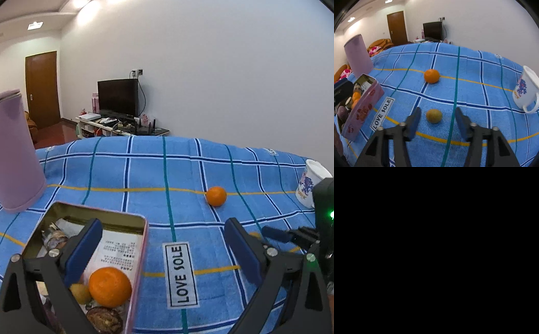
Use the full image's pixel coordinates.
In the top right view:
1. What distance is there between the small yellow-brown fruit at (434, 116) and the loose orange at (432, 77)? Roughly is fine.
99 mm
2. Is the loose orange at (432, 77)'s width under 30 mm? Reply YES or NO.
NO
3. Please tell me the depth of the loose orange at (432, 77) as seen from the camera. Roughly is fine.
191 mm
